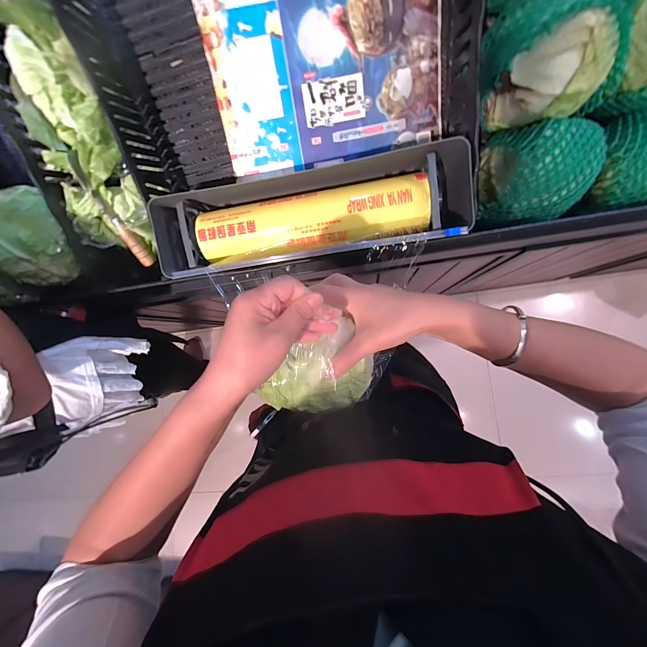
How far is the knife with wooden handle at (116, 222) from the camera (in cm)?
53.0
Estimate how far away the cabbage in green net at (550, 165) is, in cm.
40.7
